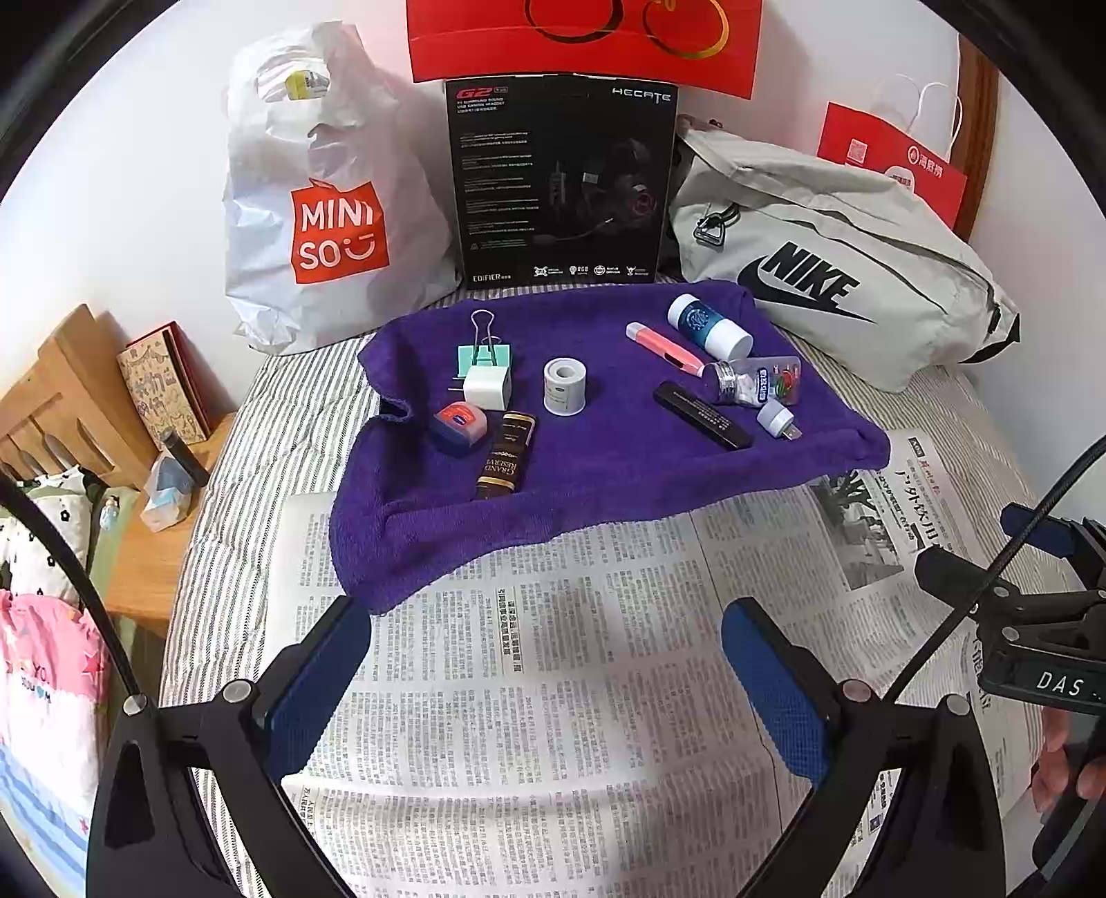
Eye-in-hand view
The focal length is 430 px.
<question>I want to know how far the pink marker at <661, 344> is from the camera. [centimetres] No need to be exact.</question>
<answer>33 centimetres</answer>
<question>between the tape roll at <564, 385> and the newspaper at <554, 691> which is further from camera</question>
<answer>the tape roll</answer>
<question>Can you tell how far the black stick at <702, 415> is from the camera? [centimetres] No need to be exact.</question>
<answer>28 centimetres</answer>
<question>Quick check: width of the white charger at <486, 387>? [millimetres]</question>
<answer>33 millimetres</answer>
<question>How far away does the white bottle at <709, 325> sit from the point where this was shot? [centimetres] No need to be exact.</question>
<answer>32 centimetres</answer>
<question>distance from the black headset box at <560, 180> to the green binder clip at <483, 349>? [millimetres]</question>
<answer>189 millimetres</answer>
